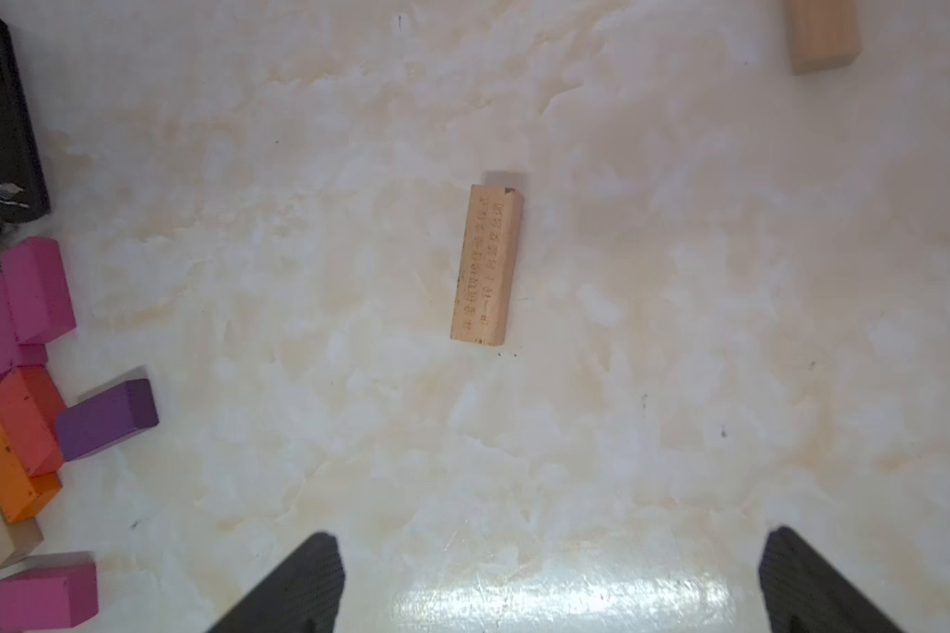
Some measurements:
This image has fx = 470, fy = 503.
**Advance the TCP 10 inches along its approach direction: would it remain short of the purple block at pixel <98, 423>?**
no

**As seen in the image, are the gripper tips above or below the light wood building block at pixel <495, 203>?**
below

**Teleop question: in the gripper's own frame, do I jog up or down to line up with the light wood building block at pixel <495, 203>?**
up

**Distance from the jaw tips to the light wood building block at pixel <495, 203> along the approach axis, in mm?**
167 millimetres

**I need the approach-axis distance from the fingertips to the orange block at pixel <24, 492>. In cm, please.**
14.3 centimetres

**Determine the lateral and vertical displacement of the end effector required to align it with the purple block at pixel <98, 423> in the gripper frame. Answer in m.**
0.271 metres to the left, 0.104 metres down

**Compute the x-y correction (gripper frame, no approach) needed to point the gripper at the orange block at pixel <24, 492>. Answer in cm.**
32.6 centimetres to the left, 14.6 centimetres down

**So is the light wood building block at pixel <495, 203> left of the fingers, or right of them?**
left

